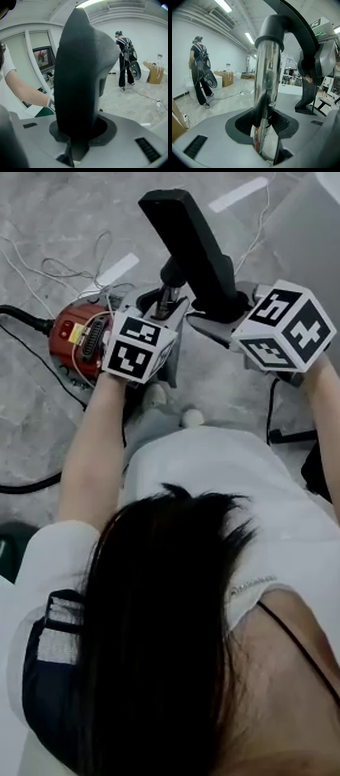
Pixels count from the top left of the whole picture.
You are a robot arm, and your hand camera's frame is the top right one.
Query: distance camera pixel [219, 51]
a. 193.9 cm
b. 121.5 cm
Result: a
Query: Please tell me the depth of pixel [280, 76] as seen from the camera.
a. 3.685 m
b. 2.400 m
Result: a
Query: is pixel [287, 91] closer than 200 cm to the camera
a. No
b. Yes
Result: b
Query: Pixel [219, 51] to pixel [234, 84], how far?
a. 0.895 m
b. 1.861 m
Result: b
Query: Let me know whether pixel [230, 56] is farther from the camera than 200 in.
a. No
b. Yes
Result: a
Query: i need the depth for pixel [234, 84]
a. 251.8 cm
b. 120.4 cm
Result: a
